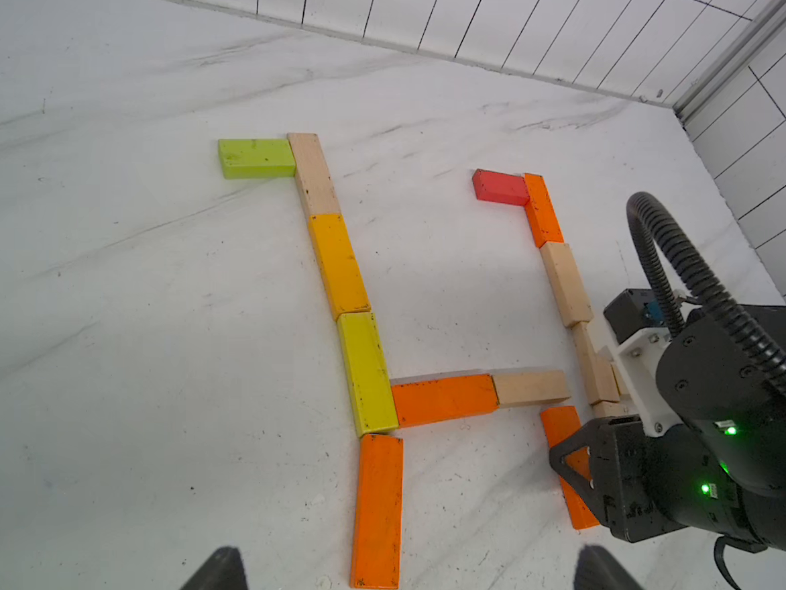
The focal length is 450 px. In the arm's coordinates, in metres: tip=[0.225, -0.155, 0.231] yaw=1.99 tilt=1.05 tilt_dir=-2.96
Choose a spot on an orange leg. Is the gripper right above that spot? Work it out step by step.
Orange leg: at (377, 513)
Where the gripper would land: (264, 587)
Gap right in the picture: about 0.064 m
Gap up in the picture: about 0.040 m
Picture right, in the arm's axes = (cos(yaw), sin(yaw)) = (cos(1.99), sin(1.99)) = (-0.407, 0.913)
Picture up, in the arm's axes = (-sin(yaw), cos(yaw)) = (-0.913, -0.407)
Move = gap right * picture right + gap up * picture up = 0.064 * (-0.407, 0.913) + 0.040 * (-0.913, -0.407) = (-0.063, 0.042) m
Goal = tip + move = (0.225, -0.155) + (-0.063, 0.042) = (0.162, -0.113) m
Distance to move = sqrt((-0.063)^2 + 0.042^2) = 0.076 m
Lined up (within 0.02 m)? 0.076 >= 0.02, so no
